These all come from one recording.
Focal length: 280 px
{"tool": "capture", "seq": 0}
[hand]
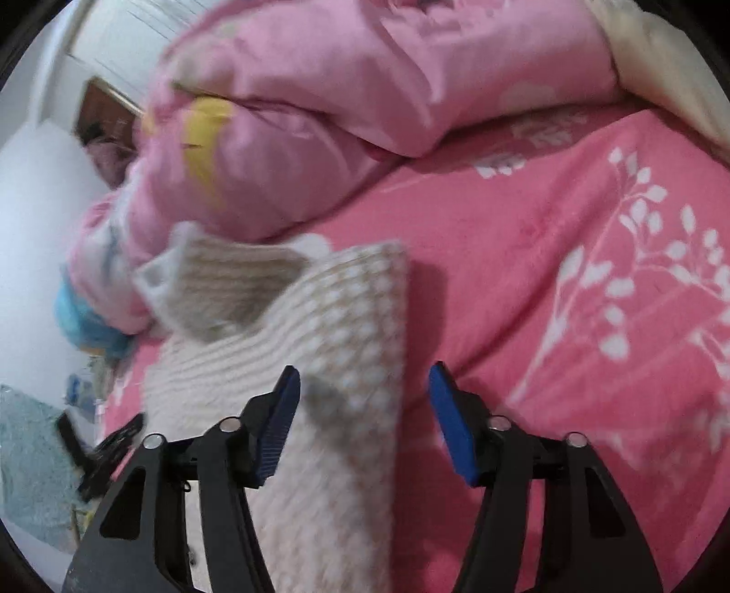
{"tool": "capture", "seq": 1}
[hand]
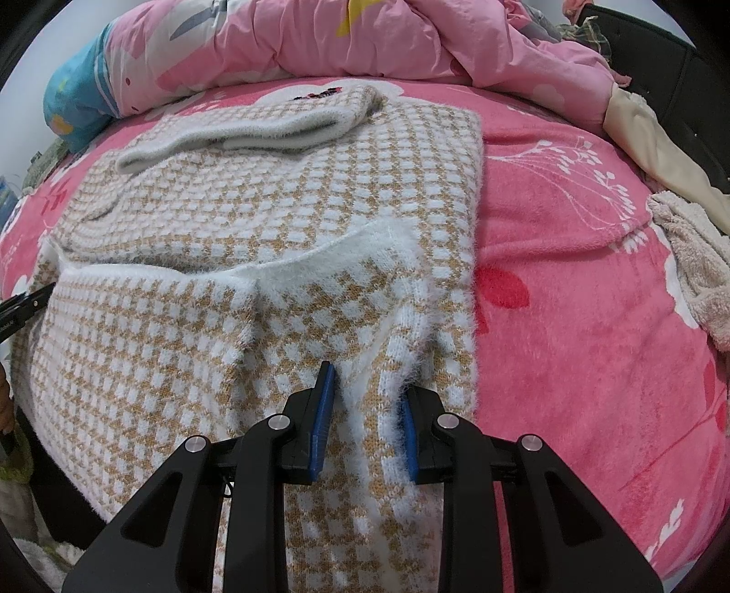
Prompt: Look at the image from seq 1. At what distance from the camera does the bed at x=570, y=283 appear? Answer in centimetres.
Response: 14.7 cm.

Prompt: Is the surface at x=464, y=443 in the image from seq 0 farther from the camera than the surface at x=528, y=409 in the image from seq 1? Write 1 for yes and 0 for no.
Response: 0

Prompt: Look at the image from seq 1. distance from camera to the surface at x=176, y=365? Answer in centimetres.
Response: 11.4 cm.

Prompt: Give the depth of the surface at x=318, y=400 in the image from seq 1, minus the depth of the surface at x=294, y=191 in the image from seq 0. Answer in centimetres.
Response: -15.5 cm.

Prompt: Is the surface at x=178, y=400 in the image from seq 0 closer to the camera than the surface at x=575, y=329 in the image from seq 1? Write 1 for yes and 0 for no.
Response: 0

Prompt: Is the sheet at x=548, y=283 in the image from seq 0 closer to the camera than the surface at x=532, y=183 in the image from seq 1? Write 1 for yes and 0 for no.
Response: 1

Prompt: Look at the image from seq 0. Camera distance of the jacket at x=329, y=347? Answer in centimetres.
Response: 14.2 cm.

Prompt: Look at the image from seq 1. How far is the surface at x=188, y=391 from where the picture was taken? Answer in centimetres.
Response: 11.2 cm.

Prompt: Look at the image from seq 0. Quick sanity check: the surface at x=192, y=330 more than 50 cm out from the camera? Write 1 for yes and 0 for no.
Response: 0

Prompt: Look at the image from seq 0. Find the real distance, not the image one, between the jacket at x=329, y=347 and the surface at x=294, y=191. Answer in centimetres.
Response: 16.9 cm.

